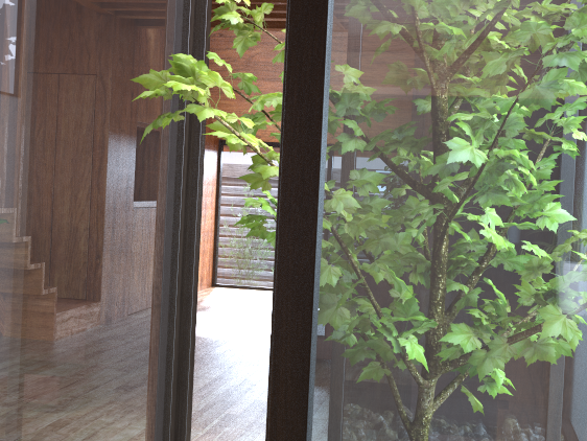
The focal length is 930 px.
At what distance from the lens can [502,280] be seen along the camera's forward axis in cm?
105

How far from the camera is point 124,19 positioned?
2685mm

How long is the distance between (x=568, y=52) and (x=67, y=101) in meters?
1.58

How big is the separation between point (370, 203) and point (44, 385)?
58.5 inches

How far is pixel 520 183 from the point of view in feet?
3.43

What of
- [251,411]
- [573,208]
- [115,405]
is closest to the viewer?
[573,208]

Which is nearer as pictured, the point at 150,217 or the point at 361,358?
the point at 361,358

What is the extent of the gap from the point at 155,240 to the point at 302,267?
203 cm

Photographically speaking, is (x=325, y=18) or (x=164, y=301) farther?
(x=164, y=301)

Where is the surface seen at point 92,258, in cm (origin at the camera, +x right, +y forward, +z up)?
(-55, 256, -10)

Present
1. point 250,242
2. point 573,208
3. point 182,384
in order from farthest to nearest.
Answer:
1. point 250,242
2. point 182,384
3. point 573,208

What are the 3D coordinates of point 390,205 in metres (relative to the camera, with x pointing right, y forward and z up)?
(0.11, 1.08, 0.02)

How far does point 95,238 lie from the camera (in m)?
2.57

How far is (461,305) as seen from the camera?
1062mm

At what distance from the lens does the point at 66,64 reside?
232 centimetres

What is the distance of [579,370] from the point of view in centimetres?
104

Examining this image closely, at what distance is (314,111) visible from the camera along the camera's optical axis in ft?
3.51

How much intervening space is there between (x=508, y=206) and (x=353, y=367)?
0.26 m

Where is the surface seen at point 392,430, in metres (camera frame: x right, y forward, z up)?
(0.11, 1.08, -0.24)

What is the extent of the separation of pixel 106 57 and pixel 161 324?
1007mm

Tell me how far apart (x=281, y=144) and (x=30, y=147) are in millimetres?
1199

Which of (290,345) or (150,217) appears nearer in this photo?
(290,345)

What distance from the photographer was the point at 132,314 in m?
2.89
